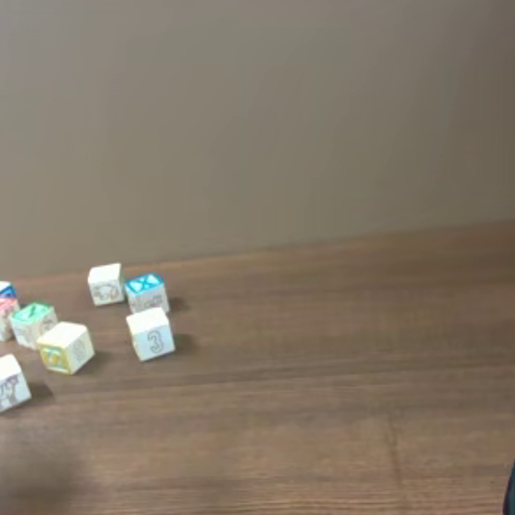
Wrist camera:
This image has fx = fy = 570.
**Question:** check: width of the baseball cube at pixel <64, 345> < 5.9 cm?
A: No
B: Yes
**Answer:** B

